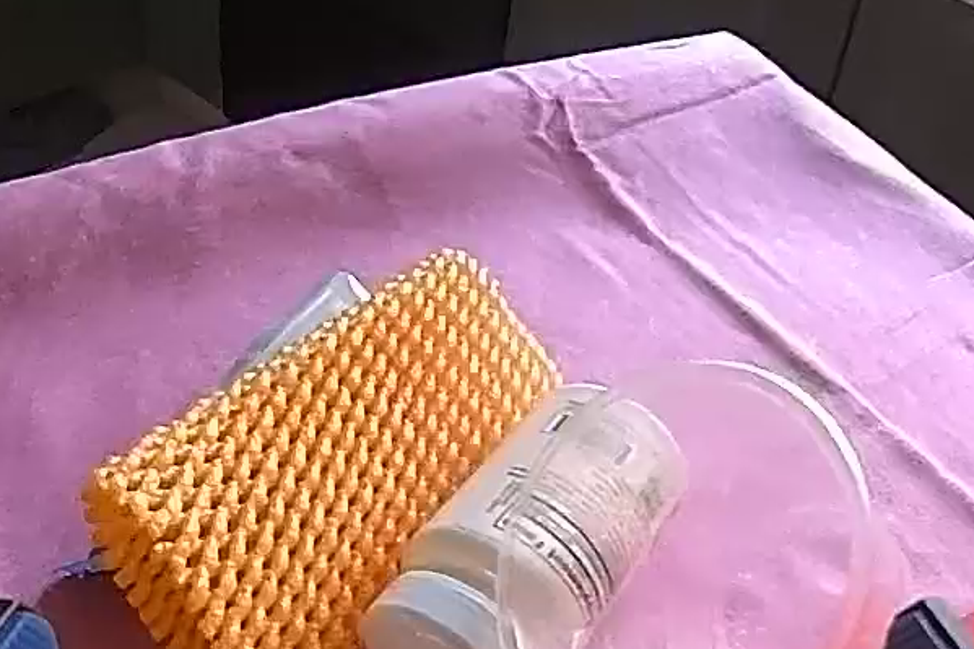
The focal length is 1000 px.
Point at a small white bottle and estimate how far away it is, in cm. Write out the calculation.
Location: (573, 518)
Endpoints: (455, 493), (596, 614)
Size in the image = √((596 − 455)² + (614 − 493)²) = 186 px
Physical size ≈ 4.1 cm
Distance from the camera = focal length × physical size / size in the image = 1000 × 4.1 / 186 = 22.0 cm
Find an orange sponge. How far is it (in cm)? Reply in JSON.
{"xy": [256, 518], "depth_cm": 21.3}
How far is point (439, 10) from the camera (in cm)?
118.0
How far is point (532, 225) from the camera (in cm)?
37.4
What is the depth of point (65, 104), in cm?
170.3
